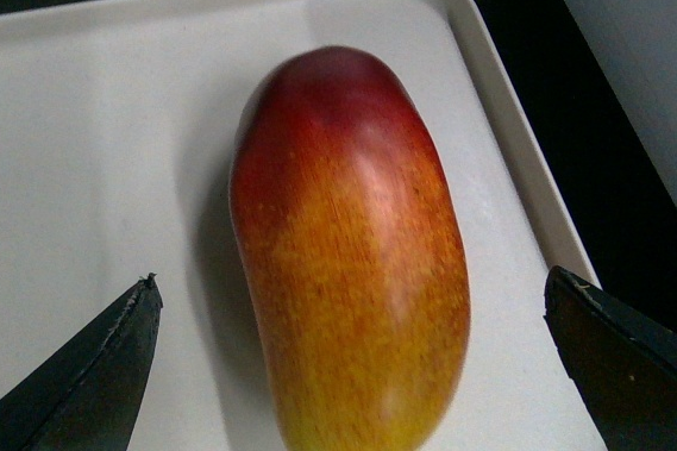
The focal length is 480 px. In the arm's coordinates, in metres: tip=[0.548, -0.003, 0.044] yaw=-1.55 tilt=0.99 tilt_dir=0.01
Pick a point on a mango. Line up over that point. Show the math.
Mango: at (349, 236)
Where the gripper would land: (348, 291)
Gap right in the picture ~ 0.001 m
Gap up in the picture ~ 0.012 m
Picture right, in the arm's axes = (cos(yaw), sin(yaw)) = (cos(-1.55), sin(-1.55)) = (0.021, -1.000)
Picture up, in the arm's axes = (-sin(yaw), cos(yaw)) = (1.000, 0.021)
Move = gap right * picture right + gap up * picture up = 0.001 * (0.021, -1.000) + 0.012 * (1.000, 0.021) = (0.012, -0.001) m
Target = tip + move = (0.548, -0.003) + (0.012, -0.001) = (0.560, -0.004) m
Length of the move = sqrt(0.012**2 + (-0.001)**2) = 0.012 m
Lined up before moving (within 0.02 m)? 0.012 < 0.02, so yes
